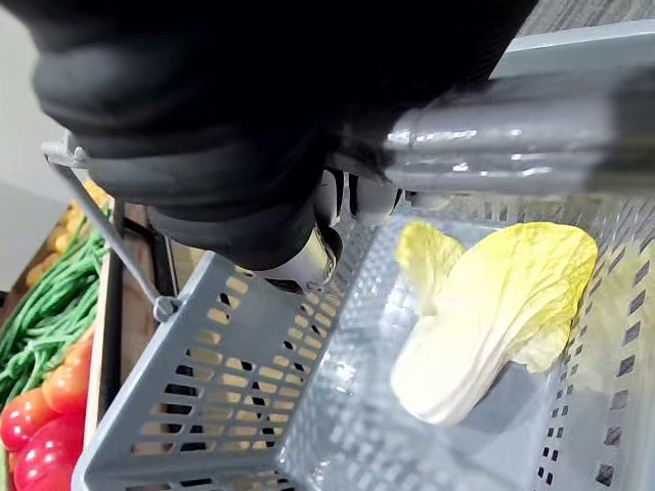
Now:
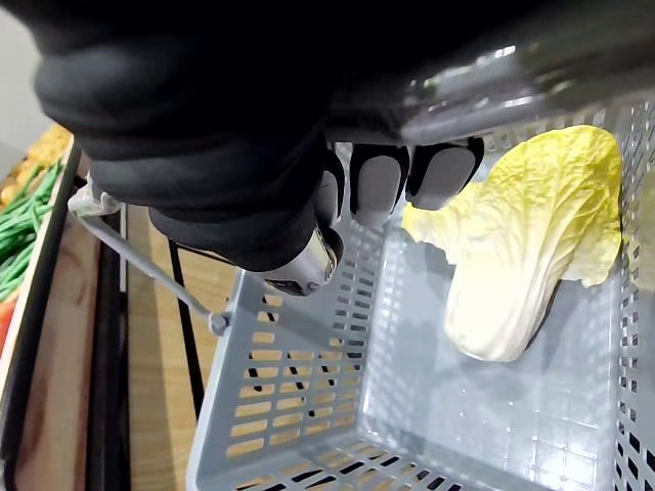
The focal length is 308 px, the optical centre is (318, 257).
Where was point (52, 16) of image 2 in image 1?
on the gripper
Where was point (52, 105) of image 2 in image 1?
on the gripper
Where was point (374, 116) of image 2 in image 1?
on the gripper
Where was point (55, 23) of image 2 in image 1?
on the gripper
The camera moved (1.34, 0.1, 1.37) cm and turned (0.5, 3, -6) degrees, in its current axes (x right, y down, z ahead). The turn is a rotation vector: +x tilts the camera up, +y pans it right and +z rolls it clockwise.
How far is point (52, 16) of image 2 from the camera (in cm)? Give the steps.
In image 1: it moves with the camera, so can't triangulate
Depth by eye ≈ 3.7 cm
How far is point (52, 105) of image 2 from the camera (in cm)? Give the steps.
In image 1: it moves with the camera, so can't triangulate
Depth by eye ≈ 5.0 cm
